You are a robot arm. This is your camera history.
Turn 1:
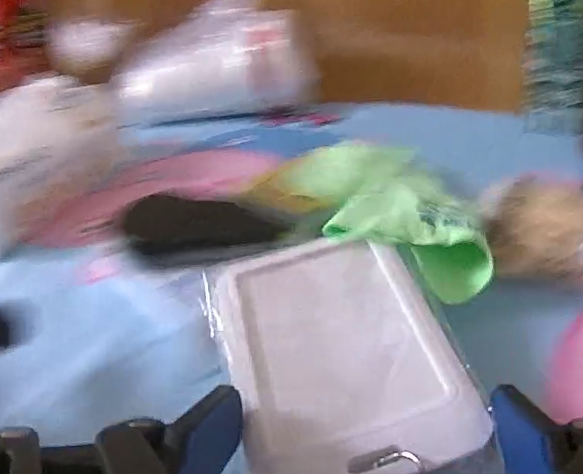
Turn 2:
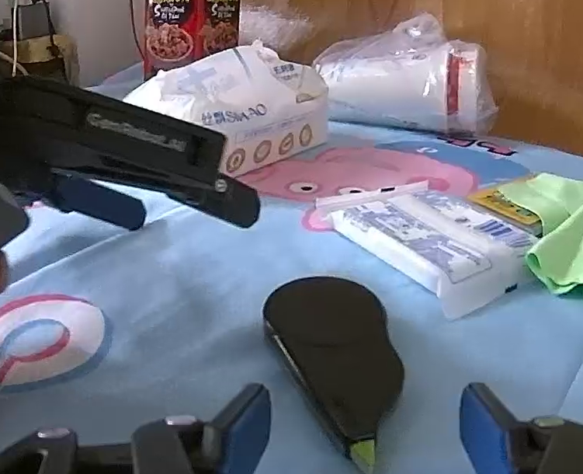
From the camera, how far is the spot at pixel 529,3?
roughly 52.0 cm
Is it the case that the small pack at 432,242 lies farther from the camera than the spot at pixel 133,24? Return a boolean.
false
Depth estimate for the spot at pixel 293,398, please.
roughly 20.0 cm
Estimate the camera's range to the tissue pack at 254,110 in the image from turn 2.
roughly 38.3 cm
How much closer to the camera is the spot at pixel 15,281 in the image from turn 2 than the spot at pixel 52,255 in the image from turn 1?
4.7 cm
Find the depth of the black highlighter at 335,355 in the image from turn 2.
roughly 20.2 cm
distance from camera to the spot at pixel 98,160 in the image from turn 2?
roughly 19.5 cm
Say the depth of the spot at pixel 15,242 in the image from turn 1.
roughly 34.3 cm
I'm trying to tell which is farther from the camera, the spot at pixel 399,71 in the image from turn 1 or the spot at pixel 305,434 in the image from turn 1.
the spot at pixel 399,71 in the image from turn 1
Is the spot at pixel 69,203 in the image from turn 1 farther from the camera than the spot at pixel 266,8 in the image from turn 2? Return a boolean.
false
